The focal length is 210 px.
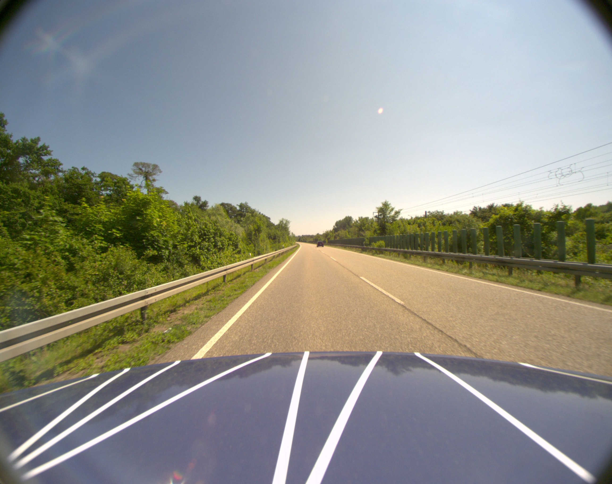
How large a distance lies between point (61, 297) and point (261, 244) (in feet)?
73.0

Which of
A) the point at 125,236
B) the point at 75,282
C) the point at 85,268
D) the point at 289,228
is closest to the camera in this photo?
the point at 75,282

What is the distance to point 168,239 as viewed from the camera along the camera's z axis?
11.0m

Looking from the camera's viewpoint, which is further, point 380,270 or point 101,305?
point 380,270

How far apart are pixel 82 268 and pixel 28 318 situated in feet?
4.81

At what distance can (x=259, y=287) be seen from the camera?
8.12m

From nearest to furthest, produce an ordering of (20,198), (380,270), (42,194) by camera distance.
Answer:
(380,270) < (20,198) < (42,194)

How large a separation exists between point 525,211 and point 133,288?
58.7 feet

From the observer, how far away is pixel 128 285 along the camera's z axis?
634 cm

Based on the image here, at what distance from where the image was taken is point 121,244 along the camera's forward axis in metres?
8.13

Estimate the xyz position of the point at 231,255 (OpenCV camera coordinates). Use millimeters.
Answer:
(-5899, 847, 16764)

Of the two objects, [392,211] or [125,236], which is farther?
[392,211]

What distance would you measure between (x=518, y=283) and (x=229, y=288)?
10.3m

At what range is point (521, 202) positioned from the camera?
12106 mm

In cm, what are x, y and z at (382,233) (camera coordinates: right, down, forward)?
(1058, -150, 3015)

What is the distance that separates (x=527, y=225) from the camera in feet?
36.6

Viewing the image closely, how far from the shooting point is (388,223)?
29.7 meters

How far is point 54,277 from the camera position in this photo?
5.24 m

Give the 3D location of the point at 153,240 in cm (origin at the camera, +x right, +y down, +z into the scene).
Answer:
(-625, -14, 872)

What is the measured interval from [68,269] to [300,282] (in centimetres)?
731

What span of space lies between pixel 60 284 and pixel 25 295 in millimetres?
610

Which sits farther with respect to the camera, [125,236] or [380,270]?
[380,270]

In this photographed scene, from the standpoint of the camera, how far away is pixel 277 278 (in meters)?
10.2
